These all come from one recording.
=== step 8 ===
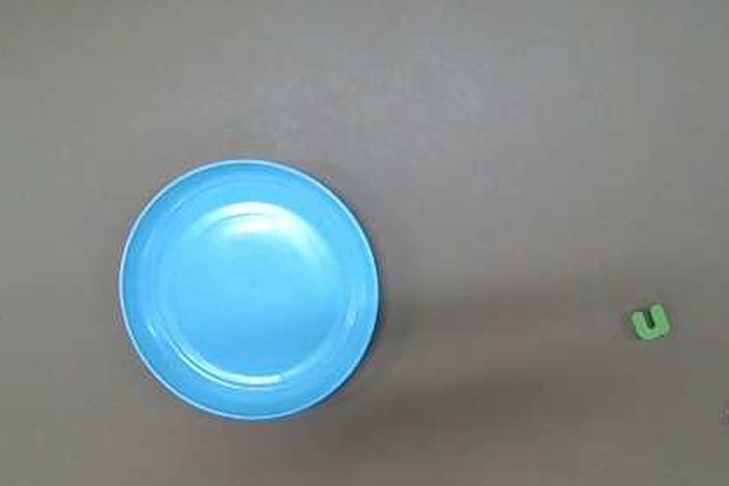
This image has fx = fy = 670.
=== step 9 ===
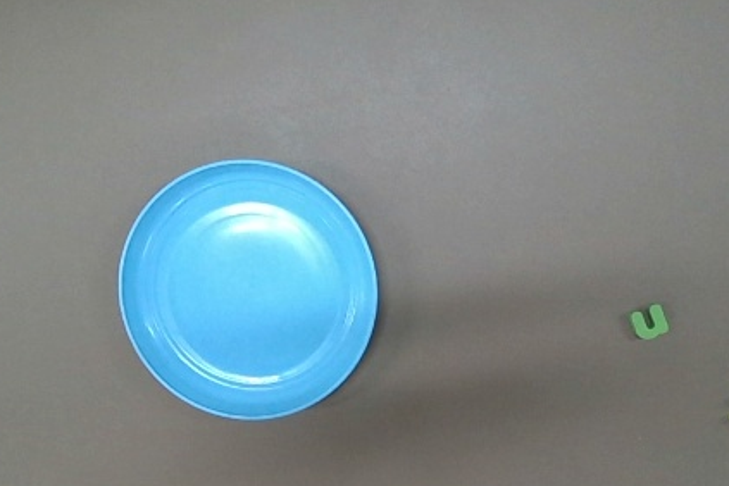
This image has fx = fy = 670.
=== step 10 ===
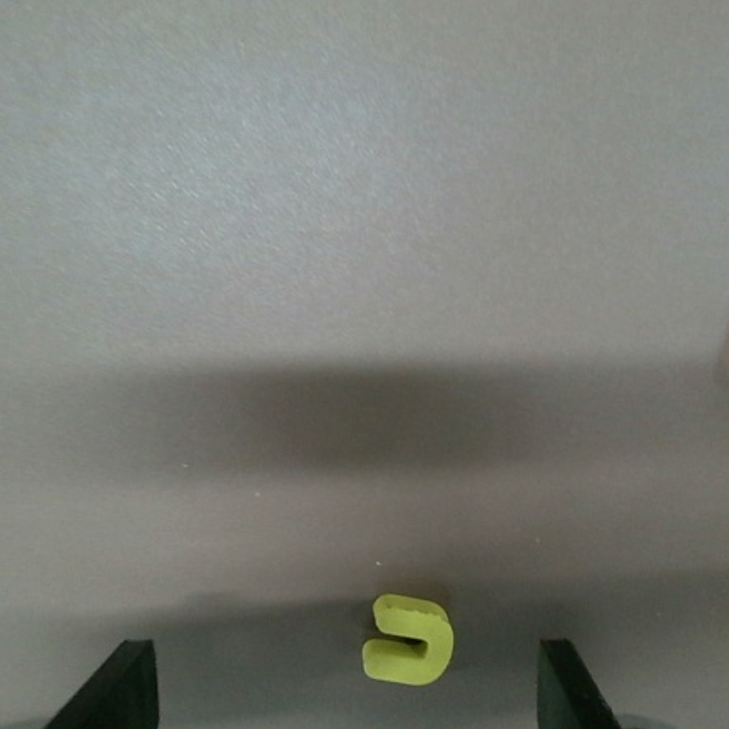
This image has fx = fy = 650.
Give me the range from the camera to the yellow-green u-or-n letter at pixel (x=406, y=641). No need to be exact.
approximately 19 cm

